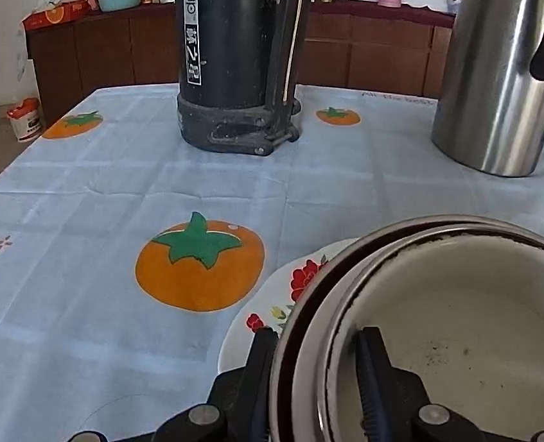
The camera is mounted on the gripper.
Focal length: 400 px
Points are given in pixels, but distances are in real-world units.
<question>What's the length of the vector from the spot at (332, 95) to the spot at (440, 37)?</question>
<answer>approx. 161.9cm</answer>
<question>What's the length of the vector from the spot at (178, 296) to the spot at (56, 312)?</question>
<answer>approx. 8.6cm</answer>
<question>What's the length of the vector from the spot at (58, 20) to the spot at (47, 36)?</question>
<answer>approx. 15.2cm</answer>
<question>Tell me how far into the scene the spot at (178, 296) sits, measured from the camera.</question>
<answer>approx. 23.9cm</answer>
<question>Estimate the camera's range to the spot at (440, 37).</question>
<answer>approx. 172.0cm</answer>
<question>Which has the larger distance to the camera, the spot at (332, 95) or the spot at (56, 312)?</question>
<answer>the spot at (332, 95)</answer>
